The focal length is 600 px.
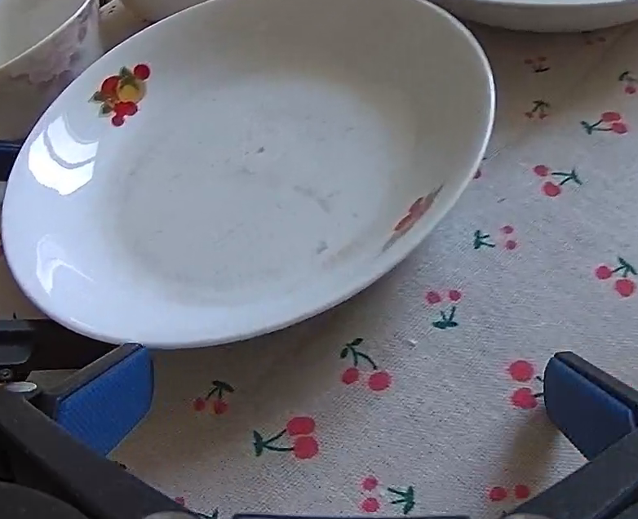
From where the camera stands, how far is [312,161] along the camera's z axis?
8.78 inches

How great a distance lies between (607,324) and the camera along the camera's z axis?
0.163 meters

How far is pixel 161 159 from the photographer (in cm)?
24.5

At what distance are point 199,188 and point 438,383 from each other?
120 mm

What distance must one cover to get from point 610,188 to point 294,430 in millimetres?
130

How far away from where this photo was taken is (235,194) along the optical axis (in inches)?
8.82

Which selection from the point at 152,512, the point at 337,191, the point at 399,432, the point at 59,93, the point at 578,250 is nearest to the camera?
the point at 152,512

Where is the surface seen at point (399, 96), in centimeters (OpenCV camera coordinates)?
(3.0, -6.1, 22.2)

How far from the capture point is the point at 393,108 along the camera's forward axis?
22.4 centimetres

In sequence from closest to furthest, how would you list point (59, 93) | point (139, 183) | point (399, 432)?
point (399, 432)
point (139, 183)
point (59, 93)

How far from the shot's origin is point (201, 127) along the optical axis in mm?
250

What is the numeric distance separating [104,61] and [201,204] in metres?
0.090

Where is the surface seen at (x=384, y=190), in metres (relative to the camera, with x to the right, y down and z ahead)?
(0.022, -0.023, 0.205)

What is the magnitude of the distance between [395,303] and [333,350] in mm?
24

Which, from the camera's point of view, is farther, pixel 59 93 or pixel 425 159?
pixel 59 93

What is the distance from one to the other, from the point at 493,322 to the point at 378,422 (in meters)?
0.044

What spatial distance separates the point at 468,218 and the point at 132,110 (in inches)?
6.17

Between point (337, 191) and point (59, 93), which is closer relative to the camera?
point (337, 191)

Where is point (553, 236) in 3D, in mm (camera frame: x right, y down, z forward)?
(75, -7, 185)

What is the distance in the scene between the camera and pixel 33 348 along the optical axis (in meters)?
0.170

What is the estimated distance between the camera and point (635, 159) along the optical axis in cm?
19.5

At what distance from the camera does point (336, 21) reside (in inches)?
9.68
